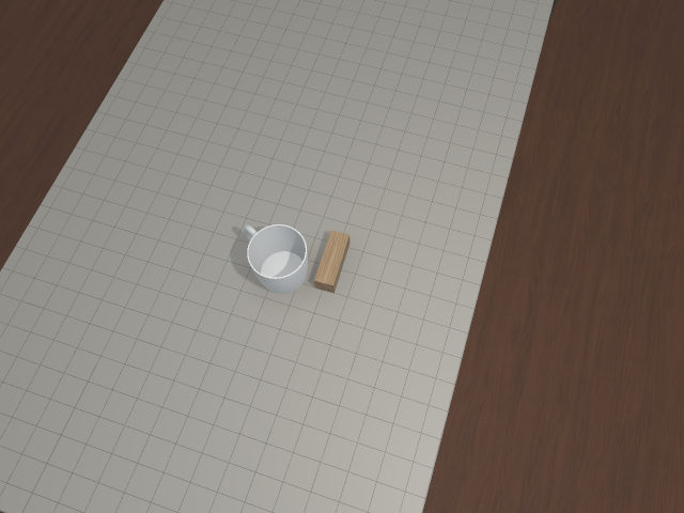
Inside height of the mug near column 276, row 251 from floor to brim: 0.081 m
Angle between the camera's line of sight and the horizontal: 66 degrees
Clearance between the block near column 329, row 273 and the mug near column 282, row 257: 0.016 m
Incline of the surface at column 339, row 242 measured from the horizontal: 1 degree
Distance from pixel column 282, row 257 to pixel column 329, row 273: 0.096 m
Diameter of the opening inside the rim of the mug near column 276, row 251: 0.088 m
